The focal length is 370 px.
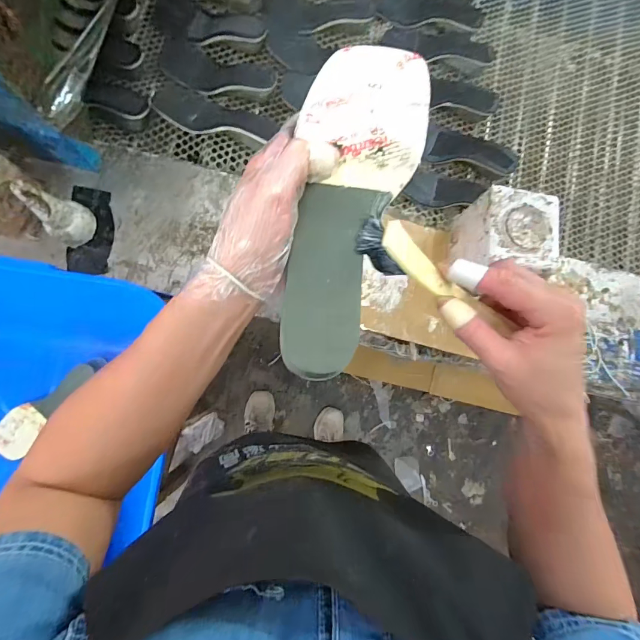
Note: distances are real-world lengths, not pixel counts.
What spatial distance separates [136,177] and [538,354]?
68.5 cm

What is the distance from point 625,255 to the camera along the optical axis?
0.74 meters

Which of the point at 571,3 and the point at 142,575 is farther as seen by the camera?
the point at 571,3

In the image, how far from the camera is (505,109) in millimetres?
769

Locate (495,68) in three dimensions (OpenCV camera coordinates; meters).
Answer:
(0.370, -0.530, 0.783)

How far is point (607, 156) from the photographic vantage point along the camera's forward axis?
2.548ft

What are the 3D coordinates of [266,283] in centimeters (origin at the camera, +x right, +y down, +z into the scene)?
(-3.3, -2.2, 22.6)

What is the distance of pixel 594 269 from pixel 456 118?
1.306 feet

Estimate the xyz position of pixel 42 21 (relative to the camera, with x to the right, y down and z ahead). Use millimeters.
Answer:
(-352, -379, 472)

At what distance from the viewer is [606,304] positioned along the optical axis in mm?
700

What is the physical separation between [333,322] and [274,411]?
112.4cm

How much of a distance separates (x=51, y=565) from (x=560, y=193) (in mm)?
923

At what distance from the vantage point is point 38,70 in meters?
0.48

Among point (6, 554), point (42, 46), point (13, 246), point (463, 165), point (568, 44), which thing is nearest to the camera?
point (6, 554)

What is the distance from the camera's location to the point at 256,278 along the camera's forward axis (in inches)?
8.73

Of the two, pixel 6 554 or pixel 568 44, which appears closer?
pixel 6 554

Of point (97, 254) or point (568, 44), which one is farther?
point (568, 44)

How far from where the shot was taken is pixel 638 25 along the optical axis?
82.4 centimetres

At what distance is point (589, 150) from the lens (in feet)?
2.54

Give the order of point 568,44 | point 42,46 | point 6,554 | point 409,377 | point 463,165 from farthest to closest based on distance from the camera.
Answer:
point 409,377 > point 568,44 > point 463,165 > point 42,46 > point 6,554

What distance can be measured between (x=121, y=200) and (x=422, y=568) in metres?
0.70

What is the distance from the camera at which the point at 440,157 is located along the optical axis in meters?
0.74

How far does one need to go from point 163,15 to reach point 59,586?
2.997ft
